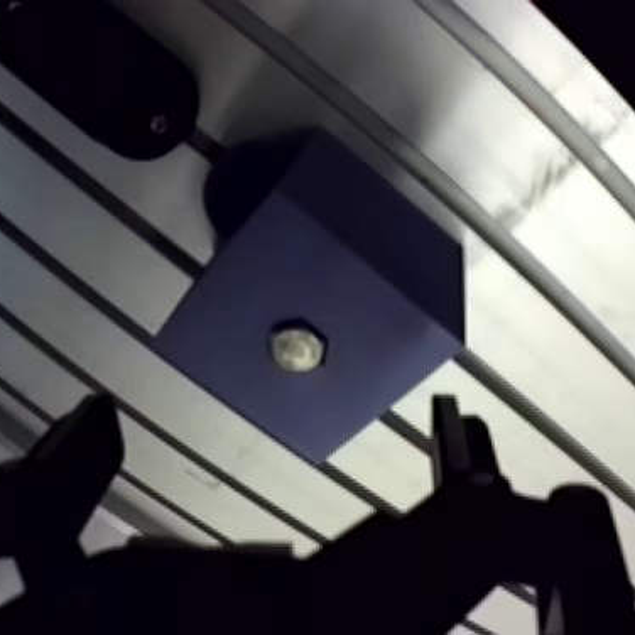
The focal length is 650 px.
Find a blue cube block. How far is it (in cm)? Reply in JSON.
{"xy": [336, 259], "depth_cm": 18.7}
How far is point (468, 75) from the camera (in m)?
0.218
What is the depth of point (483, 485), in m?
0.117
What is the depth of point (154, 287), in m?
0.281
